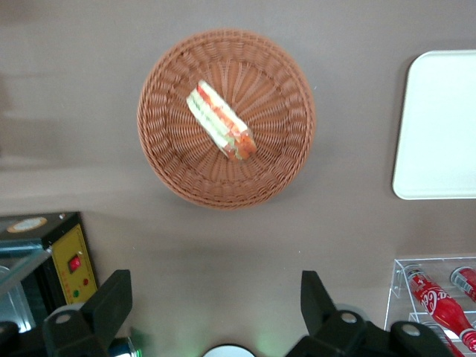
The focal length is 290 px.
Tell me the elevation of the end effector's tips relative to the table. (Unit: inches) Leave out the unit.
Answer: 15.6
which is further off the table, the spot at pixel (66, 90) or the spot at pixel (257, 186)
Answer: spot at pixel (257, 186)
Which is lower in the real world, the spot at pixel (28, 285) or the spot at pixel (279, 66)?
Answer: spot at pixel (279, 66)
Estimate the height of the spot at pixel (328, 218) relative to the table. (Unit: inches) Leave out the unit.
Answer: 0.0
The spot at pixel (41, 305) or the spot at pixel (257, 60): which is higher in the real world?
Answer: spot at pixel (41, 305)
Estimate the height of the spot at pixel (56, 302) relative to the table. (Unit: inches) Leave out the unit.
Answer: 4.9
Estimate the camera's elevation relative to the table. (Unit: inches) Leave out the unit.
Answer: 21.1
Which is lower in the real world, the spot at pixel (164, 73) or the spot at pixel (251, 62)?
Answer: spot at pixel (251, 62)
